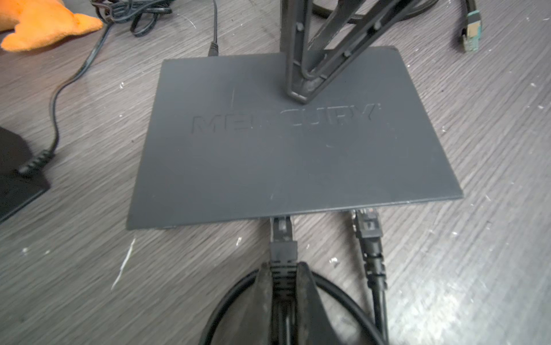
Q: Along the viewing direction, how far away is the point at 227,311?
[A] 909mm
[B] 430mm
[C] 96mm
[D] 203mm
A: C
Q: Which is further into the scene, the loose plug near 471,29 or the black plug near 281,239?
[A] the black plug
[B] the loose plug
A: B
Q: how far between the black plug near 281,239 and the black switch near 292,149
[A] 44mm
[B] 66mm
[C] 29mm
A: A
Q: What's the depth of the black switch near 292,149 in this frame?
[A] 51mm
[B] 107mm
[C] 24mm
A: B
